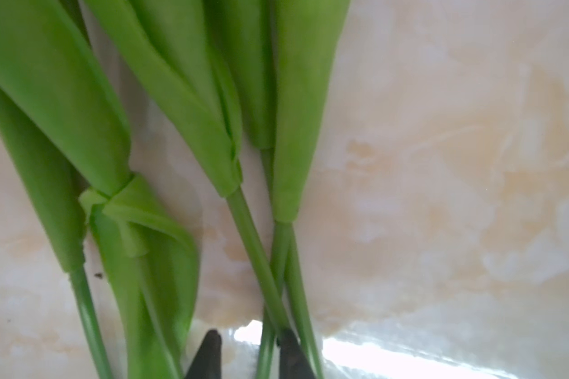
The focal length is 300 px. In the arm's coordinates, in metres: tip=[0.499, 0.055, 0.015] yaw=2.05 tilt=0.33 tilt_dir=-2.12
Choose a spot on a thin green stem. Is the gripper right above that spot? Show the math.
Thin green stem: pixel (236, 200)
Where the gripper would land: (247, 334)
Offset right in the picture ≈ -0.001 m
Offset up in the picture ≈ 0.046 m
Picture right, in the arm's axes = (cos(yaw), sin(yaw)) = (cos(2.05), sin(2.05)) = (-0.461, 0.887)
Picture up, in the arm's axes = (-sin(yaw), cos(yaw)) = (-0.887, -0.461)
Move = offset right · picture right + offset up · picture up = -0.001 · (-0.461, 0.887) + 0.046 · (-0.887, -0.461) = (-0.040, -0.022) m
Target = tip + move = (0.499, 0.055) + (-0.040, -0.022) = (0.459, 0.033) m
Length of the move = √((-0.040)² + (-0.022)²) = 0.046 m
Lined up (within 0.02 m)? 0.046 ≥ 0.02, so no
